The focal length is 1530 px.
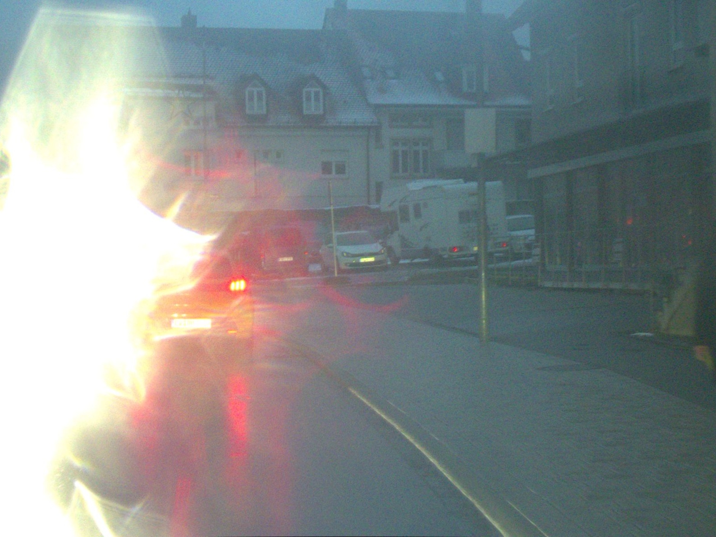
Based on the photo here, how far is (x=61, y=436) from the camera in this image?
1184 cm

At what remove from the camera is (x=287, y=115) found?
74739 mm

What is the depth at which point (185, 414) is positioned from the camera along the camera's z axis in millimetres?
19172

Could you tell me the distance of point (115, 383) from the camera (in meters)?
19.1

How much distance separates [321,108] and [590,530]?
6837 centimetres

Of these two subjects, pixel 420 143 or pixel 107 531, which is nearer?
pixel 107 531

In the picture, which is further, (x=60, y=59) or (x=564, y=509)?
(x=60, y=59)

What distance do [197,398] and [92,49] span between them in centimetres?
5881

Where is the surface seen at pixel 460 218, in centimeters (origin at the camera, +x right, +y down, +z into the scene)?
(344, -166, 5138)

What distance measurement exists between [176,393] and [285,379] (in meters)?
1.39

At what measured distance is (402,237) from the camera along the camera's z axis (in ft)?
185

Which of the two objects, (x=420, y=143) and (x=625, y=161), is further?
(x=420, y=143)

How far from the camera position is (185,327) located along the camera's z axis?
19142mm

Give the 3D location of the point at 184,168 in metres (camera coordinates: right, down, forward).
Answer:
(-8.29, -4.71, 72.94)

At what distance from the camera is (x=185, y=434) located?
62.7 feet

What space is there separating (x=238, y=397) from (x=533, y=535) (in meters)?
11.6

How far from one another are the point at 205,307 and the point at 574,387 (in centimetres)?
618

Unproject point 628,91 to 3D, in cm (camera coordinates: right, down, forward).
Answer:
(612, -396, 3474)

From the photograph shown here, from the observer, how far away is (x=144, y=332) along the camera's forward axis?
19193 millimetres

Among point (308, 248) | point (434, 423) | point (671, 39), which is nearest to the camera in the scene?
point (434, 423)

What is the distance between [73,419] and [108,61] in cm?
6337

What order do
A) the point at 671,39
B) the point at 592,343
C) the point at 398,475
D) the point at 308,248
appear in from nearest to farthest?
1. the point at 398,475
2. the point at 592,343
3. the point at 671,39
4. the point at 308,248

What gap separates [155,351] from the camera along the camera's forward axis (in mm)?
19197
